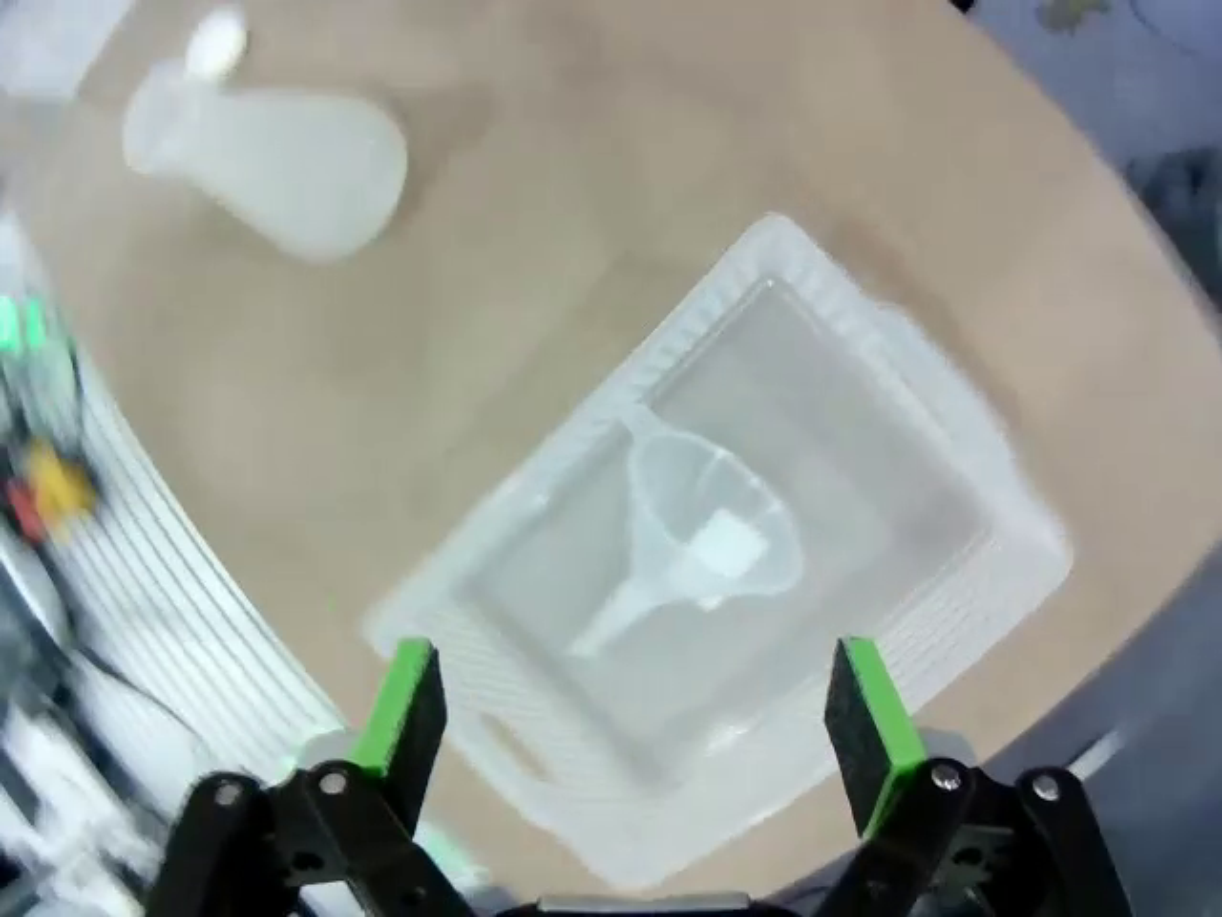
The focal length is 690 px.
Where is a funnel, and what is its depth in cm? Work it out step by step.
Pixel: (711, 530)
Opposite edges: (629, 535), (798, 575)
Size in the image = sqrt((798 - 629)^2 + (575 - 535)^2) = 174 px
Actual size ≈ 9.7 cm
Distance = focal length * actual size / size in the image = 690 * 9.7 / 174 = 38.5 cm
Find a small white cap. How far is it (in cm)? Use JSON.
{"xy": [218, 42], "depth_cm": 37.9}
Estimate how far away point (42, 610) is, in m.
0.611
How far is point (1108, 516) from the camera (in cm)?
33.4
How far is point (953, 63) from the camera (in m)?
0.311
